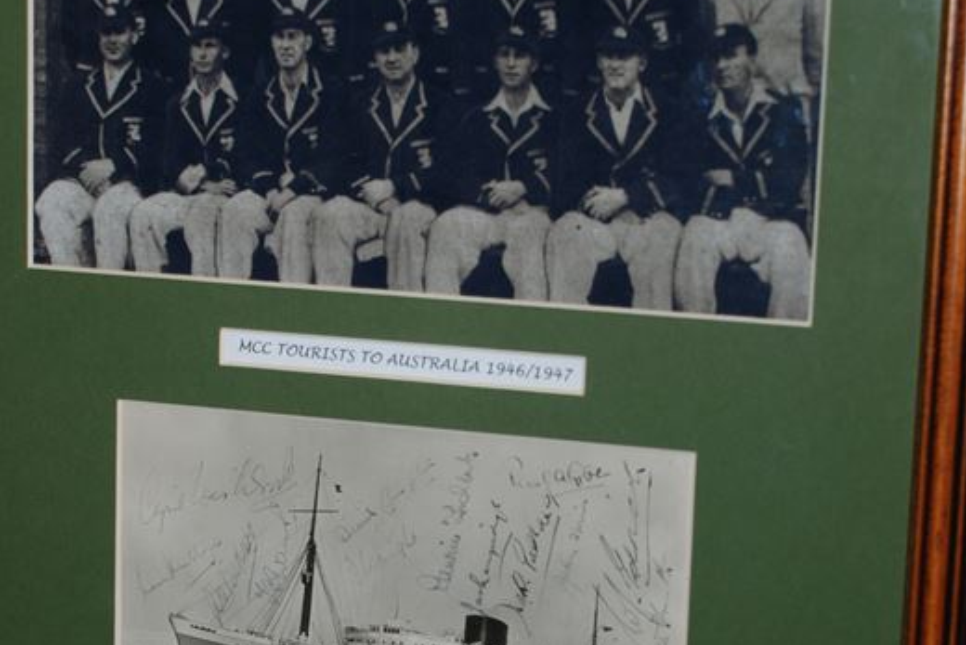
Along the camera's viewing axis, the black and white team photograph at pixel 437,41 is 92 cm out.
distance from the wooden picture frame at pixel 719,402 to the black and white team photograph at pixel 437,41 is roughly 15 cm
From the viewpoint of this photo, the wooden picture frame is 92 cm away.
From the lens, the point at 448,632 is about 95 cm away.
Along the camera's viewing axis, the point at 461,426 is 94 cm out.
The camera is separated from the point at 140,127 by 95 cm.
